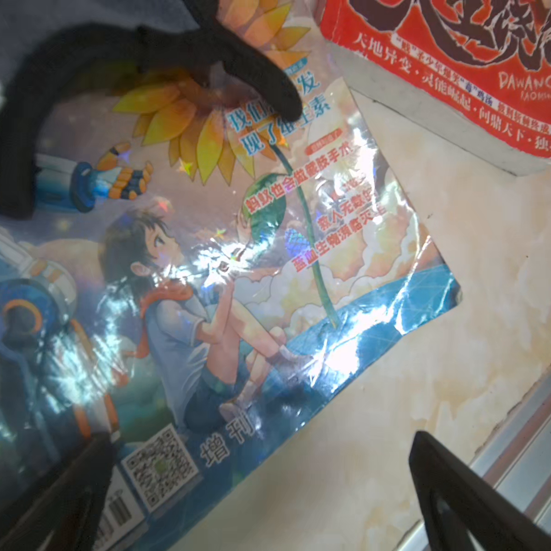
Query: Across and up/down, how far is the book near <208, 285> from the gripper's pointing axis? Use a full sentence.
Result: It's 0.019 m left and 0.034 m up in the gripper's frame.
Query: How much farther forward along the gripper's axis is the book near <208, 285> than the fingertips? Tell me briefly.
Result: Around 0.034 m to go.
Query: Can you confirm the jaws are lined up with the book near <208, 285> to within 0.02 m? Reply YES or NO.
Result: NO
